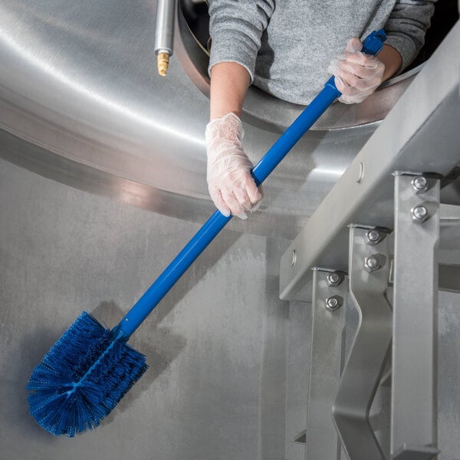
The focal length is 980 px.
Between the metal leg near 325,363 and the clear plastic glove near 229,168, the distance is 0.3m.
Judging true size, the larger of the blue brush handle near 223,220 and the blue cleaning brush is the blue cleaning brush.
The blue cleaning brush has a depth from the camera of 1.4m.
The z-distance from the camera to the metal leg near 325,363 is 1.5m.
